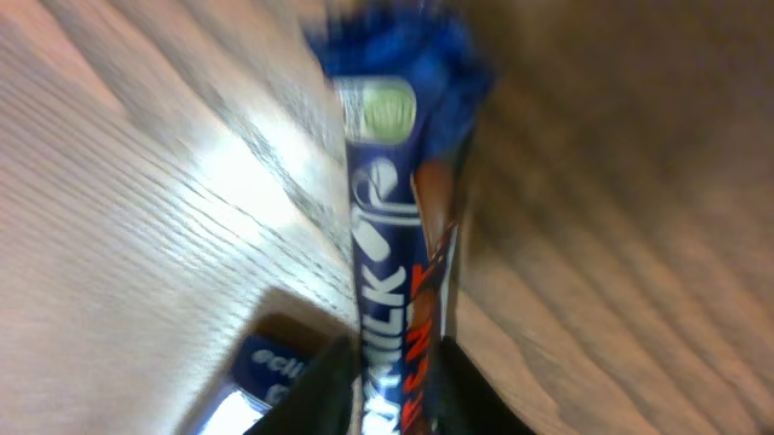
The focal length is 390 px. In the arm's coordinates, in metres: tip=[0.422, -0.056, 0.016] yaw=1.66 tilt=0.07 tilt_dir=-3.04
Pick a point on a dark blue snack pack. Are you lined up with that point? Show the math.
Dark blue snack pack: pixel (406, 73)
Where the gripper would land: (386, 350)
Offset right in the image: about 0.004 m
Offset up in the image: about 0.064 m
Image right, in the arm's axes = (cos(yaw), sin(yaw)) = (cos(1.66), sin(1.66)) = (-0.089, 0.996)
Image up, in the arm's axes = (-sin(yaw), cos(yaw)) = (-0.996, -0.089)
Move = offset right * image right + offset up * image up = 0.004 * (-0.089, 0.996) + 0.064 * (-0.996, -0.089) = (-0.064, -0.002) m
Goal = tip + move = (0.422, -0.056) + (-0.064, -0.002) = (0.358, -0.058) m
Distance to move = sqrt((-0.064)^2 + (-0.002)^2) = 0.064 m
Lined up (within 0.02 m)? 0.064 >= 0.02, so no
